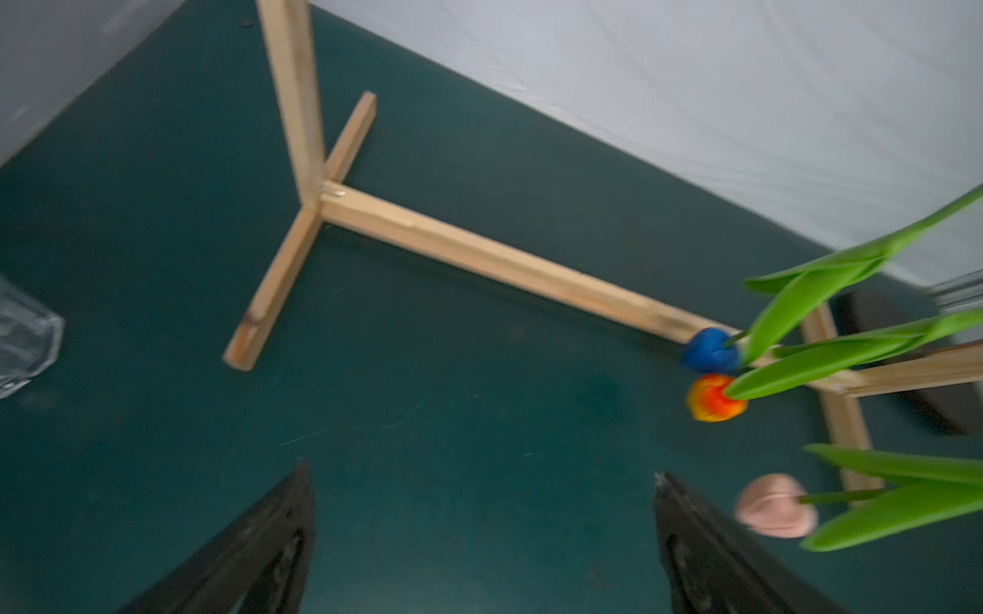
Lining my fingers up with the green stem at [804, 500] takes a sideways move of 8.2 in to the right.
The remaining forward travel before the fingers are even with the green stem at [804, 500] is 3.2 in.
